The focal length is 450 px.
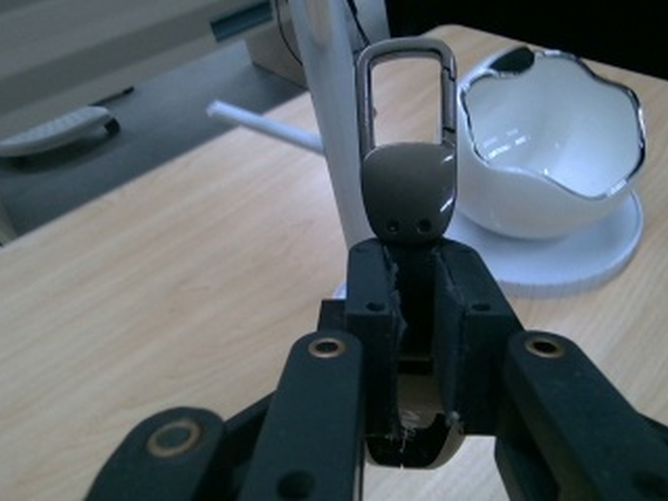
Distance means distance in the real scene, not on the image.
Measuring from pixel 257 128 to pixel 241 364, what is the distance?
0.537 ft

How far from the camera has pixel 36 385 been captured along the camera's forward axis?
0.316 metres

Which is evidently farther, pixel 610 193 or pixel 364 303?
pixel 610 193

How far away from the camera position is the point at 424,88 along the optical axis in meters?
0.515

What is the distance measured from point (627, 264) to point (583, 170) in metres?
0.076

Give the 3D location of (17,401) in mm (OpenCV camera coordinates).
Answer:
(-207, 100, 310)

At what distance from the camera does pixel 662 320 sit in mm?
268

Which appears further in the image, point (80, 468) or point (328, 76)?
point (80, 468)

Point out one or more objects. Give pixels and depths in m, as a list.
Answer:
- metal carabiner clip (406, 157): 0.100 m

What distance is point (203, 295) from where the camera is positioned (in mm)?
347

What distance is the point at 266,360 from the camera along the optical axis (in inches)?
11.76

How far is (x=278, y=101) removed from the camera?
6.065 ft

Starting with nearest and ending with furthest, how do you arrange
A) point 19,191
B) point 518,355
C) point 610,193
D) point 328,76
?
point 518,355, point 328,76, point 610,193, point 19,191

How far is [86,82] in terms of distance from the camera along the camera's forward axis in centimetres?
129.3

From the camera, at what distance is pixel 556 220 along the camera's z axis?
26.5 centimetres

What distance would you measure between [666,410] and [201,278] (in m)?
0.317

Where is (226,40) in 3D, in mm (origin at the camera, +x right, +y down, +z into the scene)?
(-339, -667, 1459)

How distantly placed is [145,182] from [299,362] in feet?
1.471
